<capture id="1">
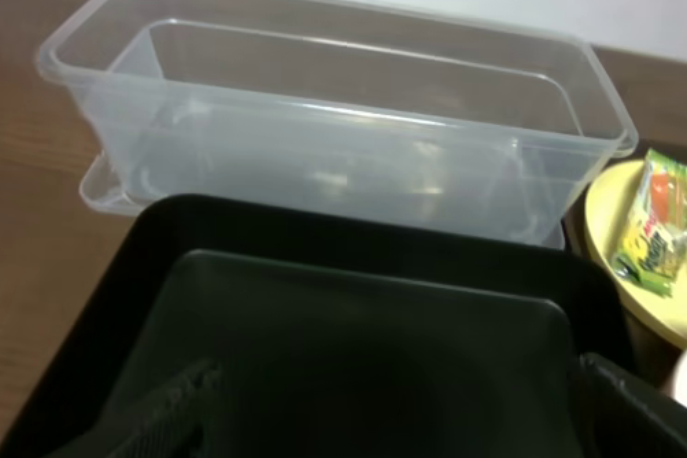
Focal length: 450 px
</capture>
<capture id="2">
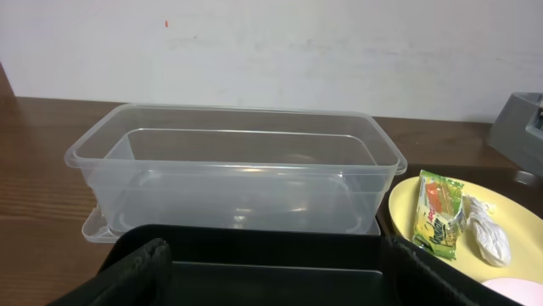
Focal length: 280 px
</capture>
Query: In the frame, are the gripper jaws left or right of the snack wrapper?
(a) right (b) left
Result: (b) left
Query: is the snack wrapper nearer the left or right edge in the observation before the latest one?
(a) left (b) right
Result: (b) right
